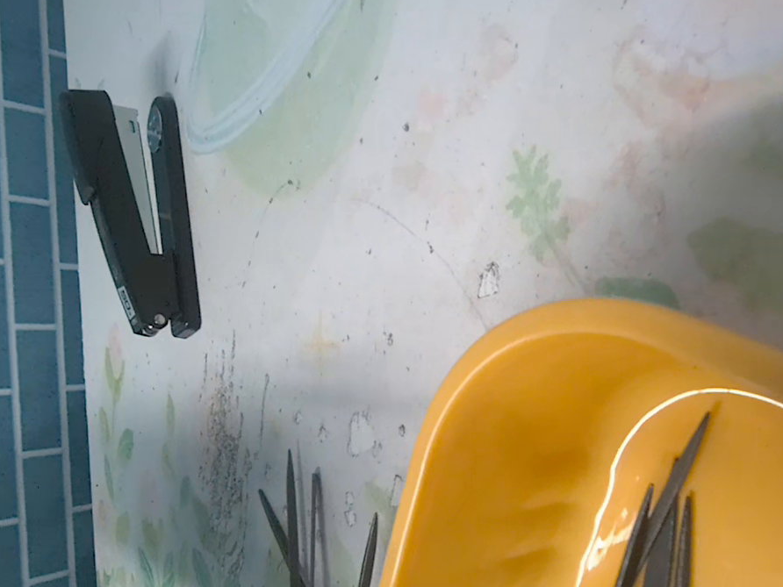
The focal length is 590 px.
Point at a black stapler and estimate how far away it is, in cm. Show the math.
Location: (99, 127)
Endpoints: (117, 106), (154, 333)
Span in pixels = √((154 − 117)² + (333 − 106)²) = 230 px
Real span ≈ 14.1 cm
Distance = focal length × real span / span in pixels = 590 × 14.1 / 230 = 36.2 cm
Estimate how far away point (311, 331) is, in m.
0.293
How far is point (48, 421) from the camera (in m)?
0.626
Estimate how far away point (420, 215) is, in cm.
23.4
